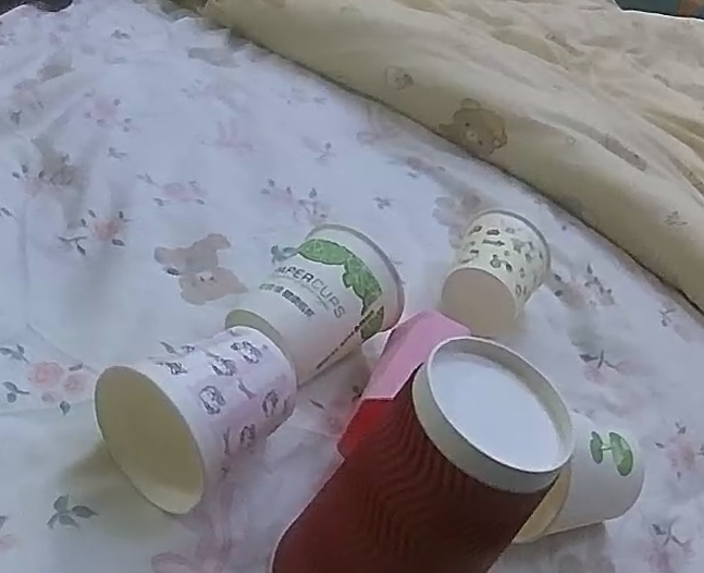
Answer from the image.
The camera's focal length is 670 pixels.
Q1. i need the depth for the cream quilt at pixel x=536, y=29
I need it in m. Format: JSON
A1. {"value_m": 0.936}

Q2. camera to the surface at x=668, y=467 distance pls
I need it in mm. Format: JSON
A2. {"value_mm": 407}

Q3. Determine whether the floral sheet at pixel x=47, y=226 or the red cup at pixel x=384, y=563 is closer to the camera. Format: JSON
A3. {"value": "red cup"}

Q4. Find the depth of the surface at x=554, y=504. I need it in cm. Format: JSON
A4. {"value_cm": 29.5}

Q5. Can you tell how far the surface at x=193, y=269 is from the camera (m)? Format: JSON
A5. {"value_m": 0.414}

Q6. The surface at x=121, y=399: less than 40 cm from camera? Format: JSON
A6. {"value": true}

